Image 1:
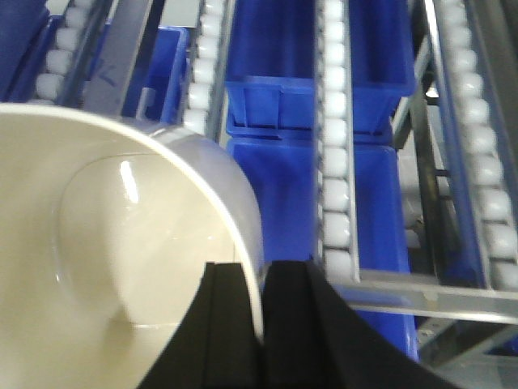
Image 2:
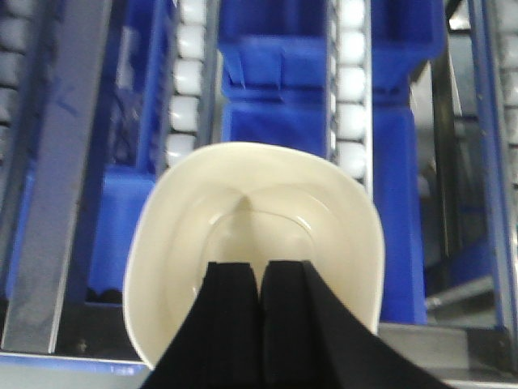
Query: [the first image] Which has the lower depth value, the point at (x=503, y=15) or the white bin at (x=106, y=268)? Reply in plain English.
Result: It's the white bin at (x=106, y=268).
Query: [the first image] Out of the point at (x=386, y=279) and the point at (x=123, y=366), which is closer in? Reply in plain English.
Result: It looks like the point at (x=123, y=366) is nearer.
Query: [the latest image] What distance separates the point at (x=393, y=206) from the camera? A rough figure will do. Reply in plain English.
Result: That's 70 cm.
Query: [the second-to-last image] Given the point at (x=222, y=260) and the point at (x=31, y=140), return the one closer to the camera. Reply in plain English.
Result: That's the point at (x=31, y=140).
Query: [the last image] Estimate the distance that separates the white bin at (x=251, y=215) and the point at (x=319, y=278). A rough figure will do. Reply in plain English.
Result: Just about 17 cm.
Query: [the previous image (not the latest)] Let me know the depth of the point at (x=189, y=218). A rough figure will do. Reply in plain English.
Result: The depth is 18 cm.
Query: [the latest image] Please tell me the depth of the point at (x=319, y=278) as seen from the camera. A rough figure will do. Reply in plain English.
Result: Somewhere near 10 cm.
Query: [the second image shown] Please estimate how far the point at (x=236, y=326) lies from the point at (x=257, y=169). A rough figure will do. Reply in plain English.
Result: About 16 cm, straight-line.
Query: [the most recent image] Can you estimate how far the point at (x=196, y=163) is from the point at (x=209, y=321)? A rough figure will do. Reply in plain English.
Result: Best guess: 15 cm.
